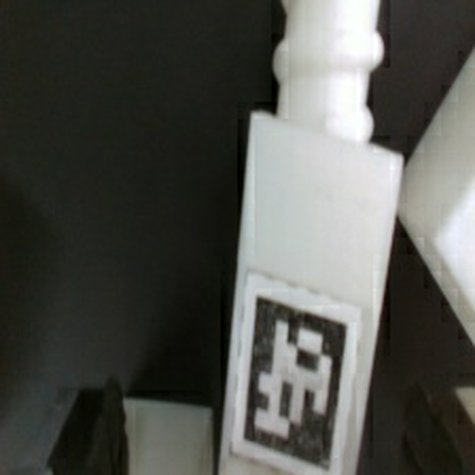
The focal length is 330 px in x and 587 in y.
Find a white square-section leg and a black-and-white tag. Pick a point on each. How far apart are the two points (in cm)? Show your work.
White square-section leg: pixel (308, 255), depth ~ 7.0 cm
Black-and-white tag: pixel (293, 372), depth ~ 7.4 cm
Gap in the image plane ~ 1.5 cm
Depth gap = 7.4 - 7.0 = 0.4 cm
Straight-line distance = sqrt(gap in the image plane**2 + depth gap**2) = sqrt(1.5**2 + 0.4**2) = 1.6 cm
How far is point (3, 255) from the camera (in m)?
0.112
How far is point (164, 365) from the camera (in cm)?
11.0
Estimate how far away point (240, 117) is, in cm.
9.8
